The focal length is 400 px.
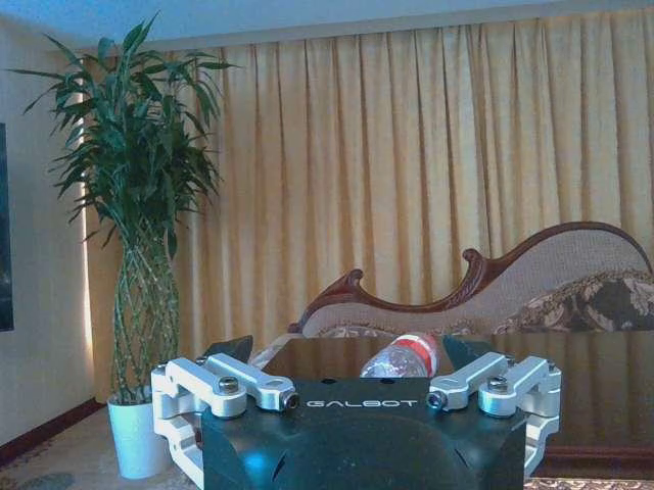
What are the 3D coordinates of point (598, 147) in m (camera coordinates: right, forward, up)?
(1.616, 2.391, 0.618)

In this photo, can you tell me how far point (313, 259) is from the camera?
2537 millimetres

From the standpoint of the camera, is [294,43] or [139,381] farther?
[294,43]

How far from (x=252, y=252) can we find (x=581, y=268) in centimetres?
179.9

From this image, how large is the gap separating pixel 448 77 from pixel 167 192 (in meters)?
1.780

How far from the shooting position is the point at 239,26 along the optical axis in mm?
2336

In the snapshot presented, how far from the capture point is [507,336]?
74.5 centimetres

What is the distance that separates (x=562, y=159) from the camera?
7.922 feet

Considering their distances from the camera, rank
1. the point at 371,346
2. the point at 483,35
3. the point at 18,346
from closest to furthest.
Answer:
the point at 371,346
the point at 18,346
the point at 483,35

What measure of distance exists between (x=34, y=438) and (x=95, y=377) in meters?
0.506

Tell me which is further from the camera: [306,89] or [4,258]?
[306,89]

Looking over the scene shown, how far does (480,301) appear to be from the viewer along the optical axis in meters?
1.893

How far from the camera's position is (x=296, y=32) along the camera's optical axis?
2454 mm

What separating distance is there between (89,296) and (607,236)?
2.993 meters

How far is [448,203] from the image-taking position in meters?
2.424

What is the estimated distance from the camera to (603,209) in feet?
7.812

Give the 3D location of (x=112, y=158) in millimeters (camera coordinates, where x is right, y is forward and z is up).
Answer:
(-969, 1786, 410)

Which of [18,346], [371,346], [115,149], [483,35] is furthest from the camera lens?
[483,35]

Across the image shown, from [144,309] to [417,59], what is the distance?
2145mm

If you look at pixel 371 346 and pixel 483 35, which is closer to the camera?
pixel 371 346

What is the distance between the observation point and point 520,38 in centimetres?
245.3

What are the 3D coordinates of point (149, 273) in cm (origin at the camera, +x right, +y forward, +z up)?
(-85.7, 191.1, -10.9)

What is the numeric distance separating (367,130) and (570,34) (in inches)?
53.56
